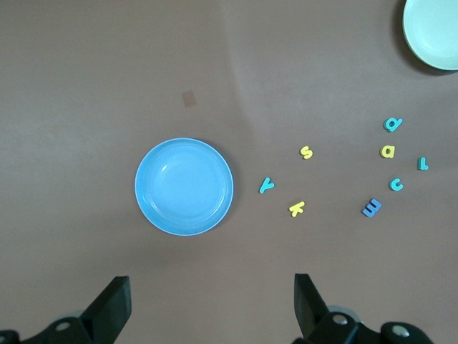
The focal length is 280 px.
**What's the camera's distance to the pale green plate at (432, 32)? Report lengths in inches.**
21.0

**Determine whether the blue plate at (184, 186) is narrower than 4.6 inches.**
no

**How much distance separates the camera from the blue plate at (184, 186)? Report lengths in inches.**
22.6

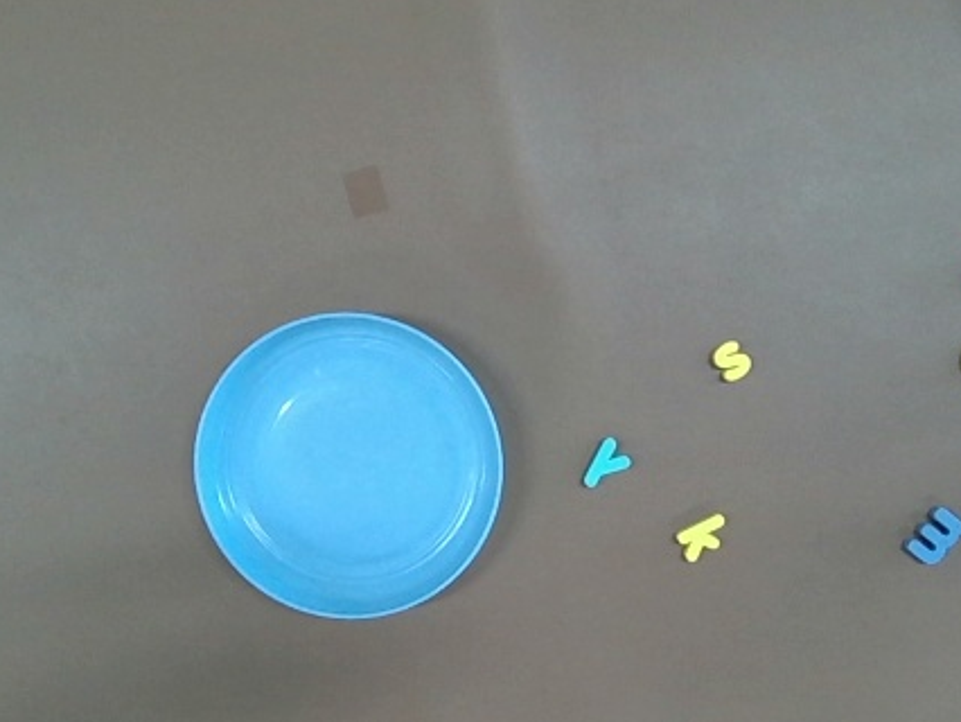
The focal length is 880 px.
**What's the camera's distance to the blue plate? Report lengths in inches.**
22.8

